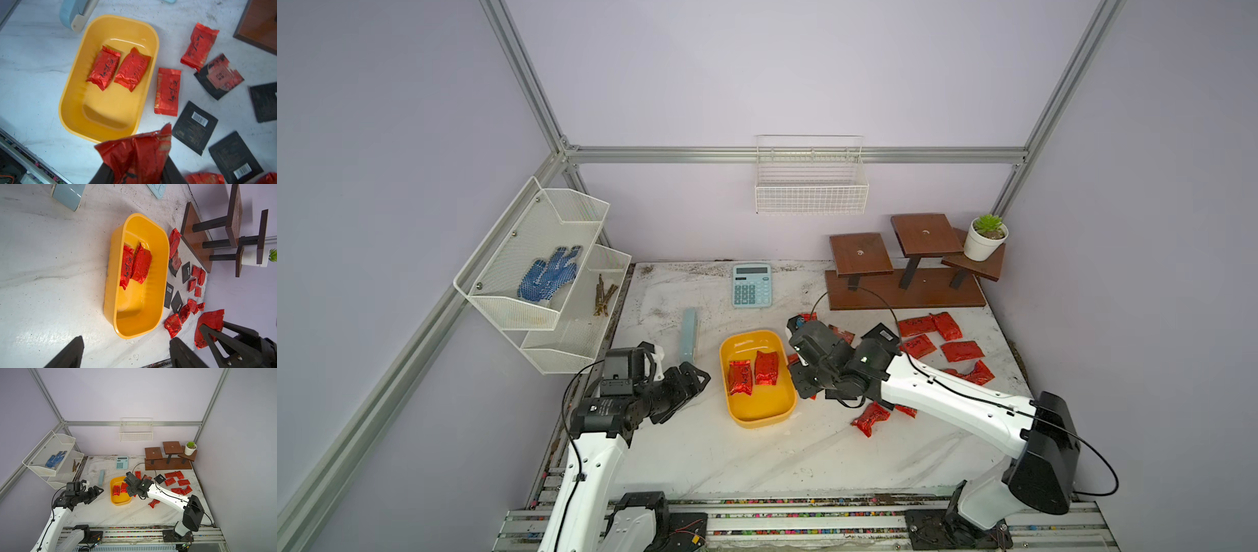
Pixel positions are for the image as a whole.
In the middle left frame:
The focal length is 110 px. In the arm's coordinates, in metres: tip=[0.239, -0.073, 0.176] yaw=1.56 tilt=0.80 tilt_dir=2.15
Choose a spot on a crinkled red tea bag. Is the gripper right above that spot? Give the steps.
Crinkled red tea bag: pixel (210, 325)
Going straight down, the gripper lands at: (74, 304)
Gap right in the image ≈ 0.199 m
Gap up in the image ≈ -0.039 m
Image right, in the arm's axes = (cos(yaw), sin(yaw)) = (cos(1.56), sin(1.56)) = (0.011, 1.000)
Image up, in the arm's axes = (-sin(yaw), cos(yaw)) = (-1.000, 0.011)
Move = gap right * image right + gap up * image up = 0.199 * (0.011, 1.000) + (-0.039) * (-1.000, 0.011) = (0.041, 0.199) m
Goal = tip + move = (0.239, -0.073) + (0.041, 0.199) = (0.280, 0.126) m
Distance to move = sqrt(0.041^2 + 0.199^2) = 0.203 m
Lined up (within 0.02 m)? 0.203 >= 0.02, so no
